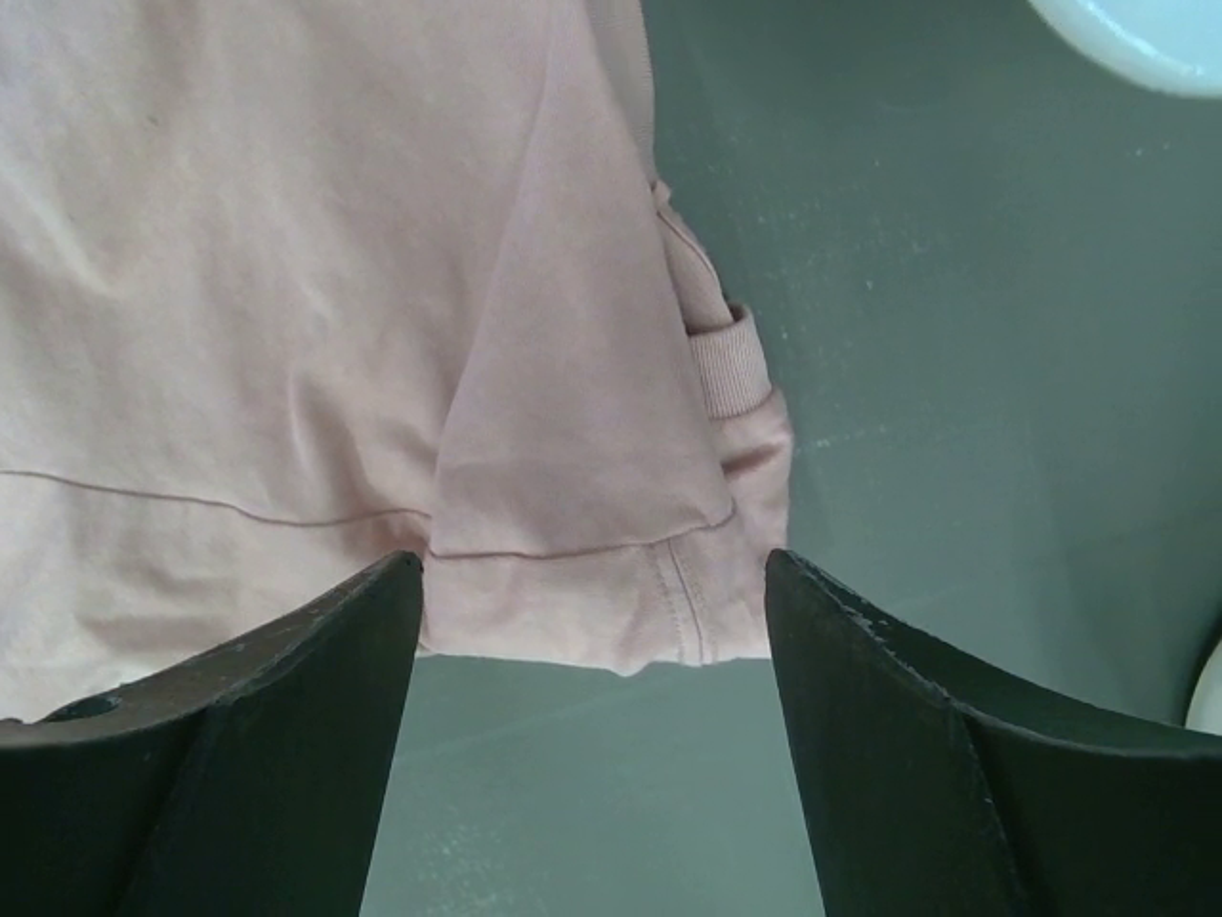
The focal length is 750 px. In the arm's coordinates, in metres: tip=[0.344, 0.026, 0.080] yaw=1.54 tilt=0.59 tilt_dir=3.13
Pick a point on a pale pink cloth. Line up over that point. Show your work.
Pale pink cloth: at (358, 291)
Going straight down, the gripper lands at: (594, 515)
Offset right in the picture ≈ -0.062 m
Offset up in the picture ≈ 0.050 m
Picture right, in the arm's axes = (cos(yaw), sin(yaw)) = (cos(1.54), sin(1.54)) = (0.031, 1.000)
Picture up, in the arm's axes = (-sin(yaw), cos(yaw)) = (-1.000, 0.031)
Move = offset right × picture right + offset up × picture up = -0.062 × (0.031, 1.000) + 0.050 × (-1.000, 0.031) = (-0.052, -0.060) m
New position = tip + move = (0.344, 0.026) + (-0.052, -0.060) = (0.292, -0.034) m
Length of the move = √((-0.052)² + (-0.060)²) = 0.079 m
Already lined up (within 0.02 m)? 0.079 ≥ 0.02, so no
